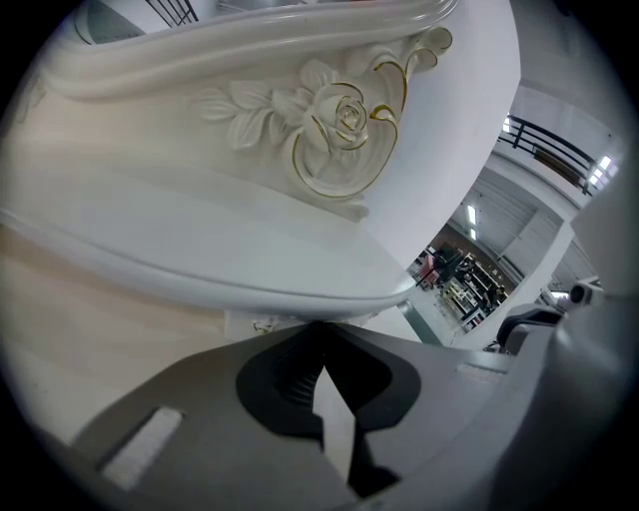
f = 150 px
Work out how far pixel 445,162 is from the camera's viewpoint. Report lengths in mm.
291 millimeters.
Compare pixel 320,134 with pixel 260,263: which one is closer to the camera?
Pixel 260,263.
At what distance from the camera does pixel 281,204 appear? Report lengths in mm.
137 millimeters.
Give the depth of pixel 364,216 relative to the camera. Report lengths in mm.
222 millimeters.
Is the gap between the camera and pixel 227,153 smaller than 200 millimeters? (yes/no)
Yes.
